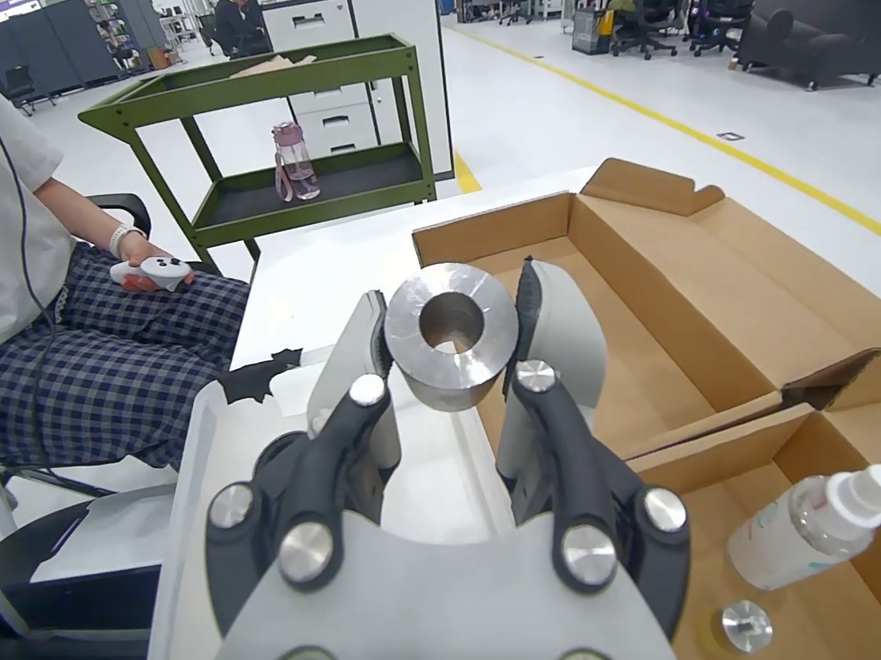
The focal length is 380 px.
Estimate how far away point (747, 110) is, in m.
2.411
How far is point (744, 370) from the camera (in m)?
0.274
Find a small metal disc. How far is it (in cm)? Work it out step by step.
Location: (747, 627)
Opposite edges: (735, 602), (757, 651)
Size in pixels = √((757 - 735)² + (651 - 602)²) = 54 px
True size ≈ 2.4 cm
Distance = focal length · true size / size in pixels = 380 · 2.4 / 54 = 16.9 cm
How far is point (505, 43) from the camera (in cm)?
472.9
